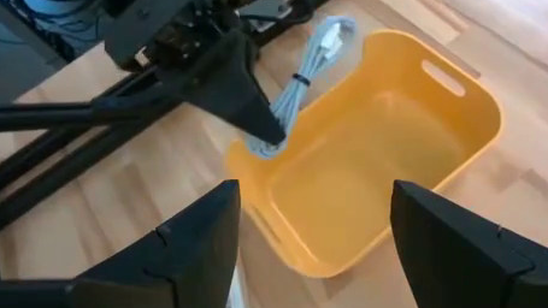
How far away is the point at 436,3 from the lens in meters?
0.448

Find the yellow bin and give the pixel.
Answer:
(384, 178)

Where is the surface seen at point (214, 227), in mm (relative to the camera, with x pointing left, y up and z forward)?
(12, -15, 78)

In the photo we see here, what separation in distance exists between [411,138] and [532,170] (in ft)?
0.351

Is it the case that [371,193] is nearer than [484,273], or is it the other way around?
[484,273]

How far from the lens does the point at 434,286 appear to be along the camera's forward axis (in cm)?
8.3

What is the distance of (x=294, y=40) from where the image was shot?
489 mm

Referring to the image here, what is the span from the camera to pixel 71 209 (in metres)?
0.488

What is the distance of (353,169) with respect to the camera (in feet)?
1.267

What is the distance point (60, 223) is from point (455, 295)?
506 millimetres

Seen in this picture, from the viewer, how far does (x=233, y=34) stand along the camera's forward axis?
0.733 feet

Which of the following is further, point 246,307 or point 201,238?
point 246,307

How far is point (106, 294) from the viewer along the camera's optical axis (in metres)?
0.042

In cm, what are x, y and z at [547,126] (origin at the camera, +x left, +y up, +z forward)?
(-25.1, 2.5, 34.7)

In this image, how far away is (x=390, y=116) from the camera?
1.298 feet

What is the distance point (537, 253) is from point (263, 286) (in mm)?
329

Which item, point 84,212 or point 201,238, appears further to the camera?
point 84,212

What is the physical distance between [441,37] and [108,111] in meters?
0.395
